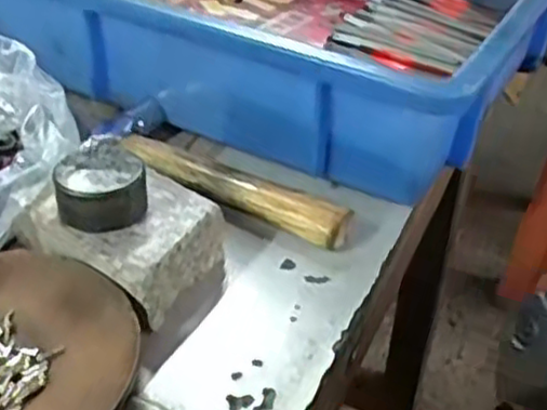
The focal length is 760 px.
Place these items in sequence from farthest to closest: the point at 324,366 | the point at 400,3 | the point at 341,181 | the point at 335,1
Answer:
the point at 335,1
the point at 400,3
the point at 341,181
the point at 324,366

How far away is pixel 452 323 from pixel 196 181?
1.035 m

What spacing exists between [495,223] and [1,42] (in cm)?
133.1

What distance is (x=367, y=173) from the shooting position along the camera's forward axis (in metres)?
0.385

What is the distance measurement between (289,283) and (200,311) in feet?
0.138

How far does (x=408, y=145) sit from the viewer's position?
0.359 metres

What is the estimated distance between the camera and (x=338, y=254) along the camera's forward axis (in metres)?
0.357

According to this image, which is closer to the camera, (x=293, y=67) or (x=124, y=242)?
(x=124, y=242)

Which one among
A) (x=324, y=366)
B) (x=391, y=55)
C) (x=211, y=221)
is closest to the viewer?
(x=324, y=366)

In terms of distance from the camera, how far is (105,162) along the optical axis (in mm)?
323

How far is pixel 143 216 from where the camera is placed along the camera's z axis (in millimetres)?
325

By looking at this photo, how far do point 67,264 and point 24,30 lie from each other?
0.196 metres

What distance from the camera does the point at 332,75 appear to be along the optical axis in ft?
1.154

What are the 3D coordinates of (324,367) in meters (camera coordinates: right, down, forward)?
(0.020, 0.064, 0.300)

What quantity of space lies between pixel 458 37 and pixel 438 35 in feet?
0.048

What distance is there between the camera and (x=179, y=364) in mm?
298

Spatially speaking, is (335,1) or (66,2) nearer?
(66,2)

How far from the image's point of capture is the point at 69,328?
11.57 inches

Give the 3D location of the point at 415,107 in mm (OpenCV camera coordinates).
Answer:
(64, -44, 338)

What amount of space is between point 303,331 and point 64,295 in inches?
3.86

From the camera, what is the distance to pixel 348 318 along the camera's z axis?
322mm

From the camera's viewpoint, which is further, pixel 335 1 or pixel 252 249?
pixel 335 1

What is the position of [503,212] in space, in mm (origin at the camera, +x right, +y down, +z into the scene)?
(479, 16, 1581)
